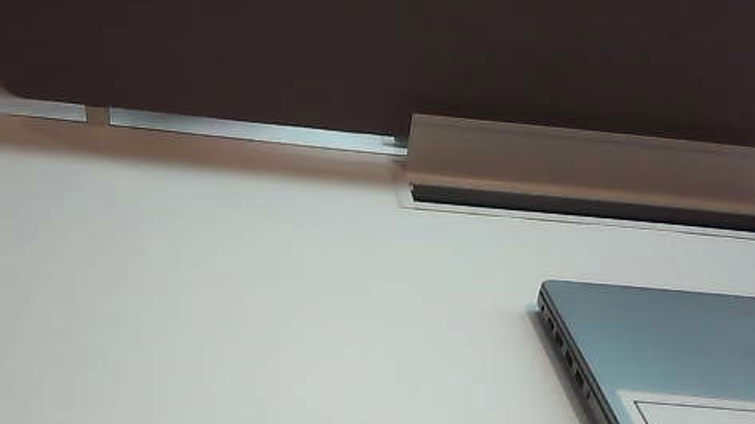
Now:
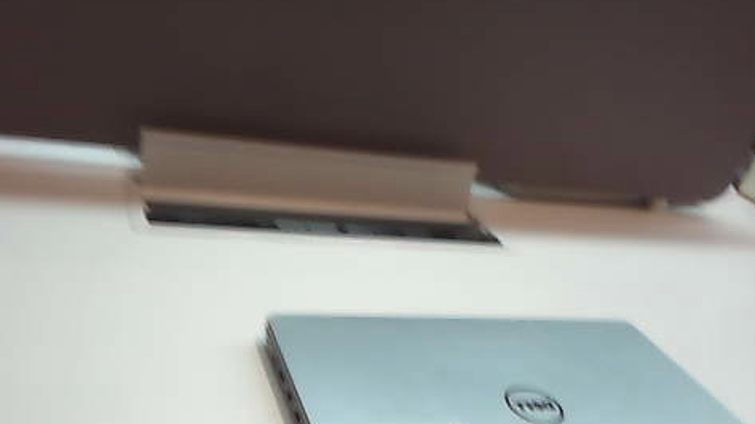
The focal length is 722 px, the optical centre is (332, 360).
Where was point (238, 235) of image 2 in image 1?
[506, 215]
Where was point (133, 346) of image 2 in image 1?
[405, 303]
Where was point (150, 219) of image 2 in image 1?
[417, 199]
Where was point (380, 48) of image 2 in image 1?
[675, 23]
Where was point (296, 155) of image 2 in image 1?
[570, 140]
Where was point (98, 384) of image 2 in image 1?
[373, 332]
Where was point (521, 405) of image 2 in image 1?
out of view
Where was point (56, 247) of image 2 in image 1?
[333, 218]
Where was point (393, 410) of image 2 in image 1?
[695, 380]
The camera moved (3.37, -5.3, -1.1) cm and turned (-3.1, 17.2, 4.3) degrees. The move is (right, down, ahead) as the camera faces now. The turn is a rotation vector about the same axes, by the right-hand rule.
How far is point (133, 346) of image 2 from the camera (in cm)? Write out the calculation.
Match in image 1: (405, 303)
Lens distortion: small
Without the rotation = (405, 303) rotated by (3.1, -17.2, -4.3) degrees = (180, 265)
Parallax in y = 265 − 346 = -81 px
Pixels from centre = 265 − 360 = -95 px
Depth = (focal length × move down − pixels from centre × move ahead) / parallax = (722 × (-5.3) − (-95) × (-1.1)) / (-81) = (-3826.6 − 104.5) / (-81) = -3931.1 / (-81) = 48.5 cm
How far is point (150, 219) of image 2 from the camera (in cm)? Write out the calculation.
Match in image 1: (417, 199)
Lens distortion: small
Without the rotation = (417, 199) rotated by (3.1, -17.2, -4.3) degrees = (184, 157)
Parallax in y = 157 − 219 = -62 px
Pixels from centre = 157 − 360 = -203 px
Depth = (focal length × move down − pixels from centre × move ahead) / parallax = (722 × (-5.3) − (-203) × (-1.1)) / (-62) = (-3826.6 − 223.3) / (-62) = -4049.9 / (-62) = 65.3 cm
